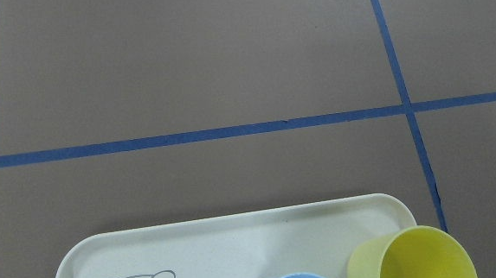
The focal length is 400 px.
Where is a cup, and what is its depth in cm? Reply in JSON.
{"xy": [419, 256], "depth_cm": 33.0}
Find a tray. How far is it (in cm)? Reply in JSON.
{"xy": [238, 250], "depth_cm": 34.4}
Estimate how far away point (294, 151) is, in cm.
38.4
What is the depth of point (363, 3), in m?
0.459
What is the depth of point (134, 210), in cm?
34.3
